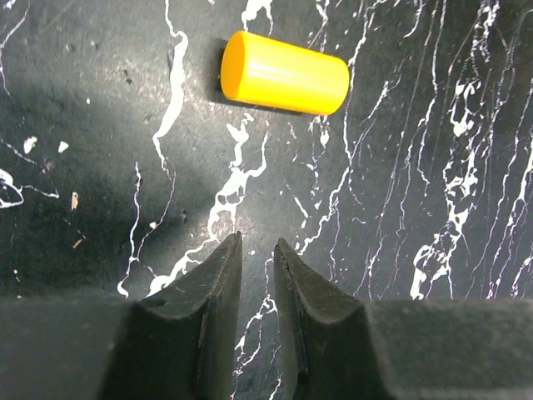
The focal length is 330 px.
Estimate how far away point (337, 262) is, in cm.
23.1
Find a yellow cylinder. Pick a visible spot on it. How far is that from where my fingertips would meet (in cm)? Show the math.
Where the fingertips would meet: pixel (256, 243), depth ≈ 14.9 cm
Yellow cylinder: pixel (265, 71), depth ≈ 14.1 cm
Ahead = object depth − fingertip depth = 14.1 − 14.9 = -0.8 cm
Right of the fingertips ≈ 0.4 cm
Down from the fingertips ≈ -7.6 cm
Distance = √(ahead² + right² + down²) = √((-0.8)² + 0.4² + (-7.6)²) = 7.7 cm
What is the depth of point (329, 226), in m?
0.219
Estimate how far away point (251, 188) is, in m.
0.185
